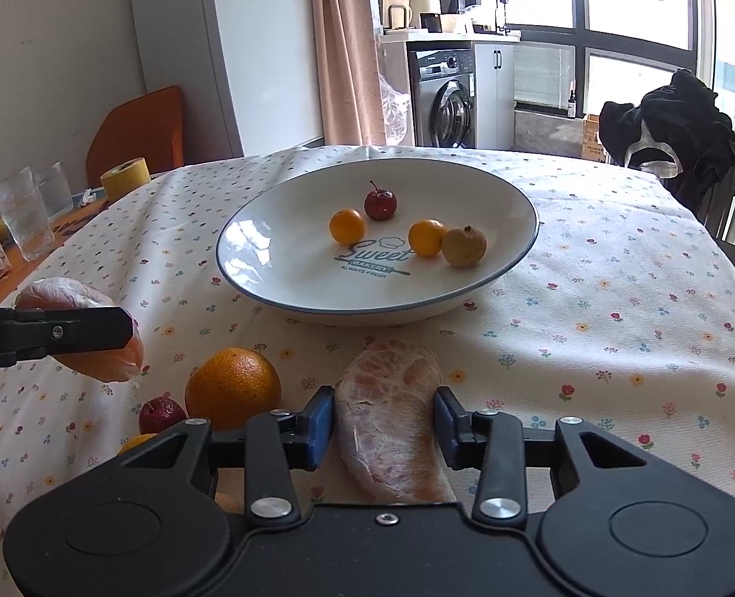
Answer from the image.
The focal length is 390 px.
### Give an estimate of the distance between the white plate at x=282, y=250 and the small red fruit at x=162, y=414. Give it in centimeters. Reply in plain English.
The actual distance between the white plate at x=282, y=250 and the small red fruit at x=162, y=414 is close to 14.9 cm.

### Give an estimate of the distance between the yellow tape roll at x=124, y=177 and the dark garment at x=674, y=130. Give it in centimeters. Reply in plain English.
The actual distance between the yellow tape roll at x=124, y=177 and the dark garment at x=674, y=130 is close to 121.0 cm.

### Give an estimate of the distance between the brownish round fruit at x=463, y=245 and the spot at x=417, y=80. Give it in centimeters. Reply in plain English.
The actual distance between the brownish round fruit at x=463, y=245 and the spot at x=417, y=80 is close to 149.6 cm.

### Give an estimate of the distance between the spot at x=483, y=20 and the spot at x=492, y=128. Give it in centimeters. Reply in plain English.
The actual distance between the spot at x=483, y=20 and the spot at x=492, y=128 is close to 79.4 cm.

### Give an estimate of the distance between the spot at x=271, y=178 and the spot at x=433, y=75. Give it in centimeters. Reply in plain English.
The actual distance between the spot at x=271, y=178 and the spot at x=433, y=75 is close to 141.6 cm.

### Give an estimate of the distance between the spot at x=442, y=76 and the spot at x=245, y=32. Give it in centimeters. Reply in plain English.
The actual distance between the spot at x=442, y=76 and the spot at x=245, y=32 is close to 103.5 cm.

